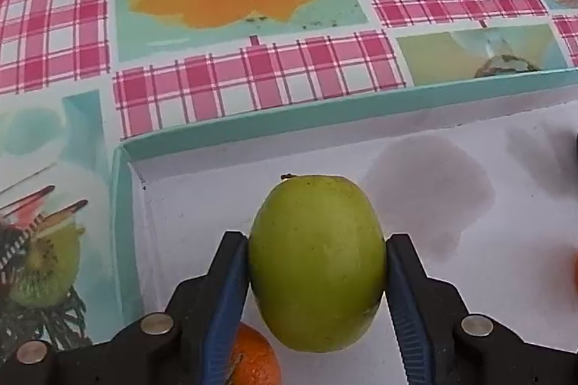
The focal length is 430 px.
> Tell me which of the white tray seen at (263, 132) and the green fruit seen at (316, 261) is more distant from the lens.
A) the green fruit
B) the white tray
B
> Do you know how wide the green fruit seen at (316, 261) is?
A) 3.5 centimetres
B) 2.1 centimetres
A
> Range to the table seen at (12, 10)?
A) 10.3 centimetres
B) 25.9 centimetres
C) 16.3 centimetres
C
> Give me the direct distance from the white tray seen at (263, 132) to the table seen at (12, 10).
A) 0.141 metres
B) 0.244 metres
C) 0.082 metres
A
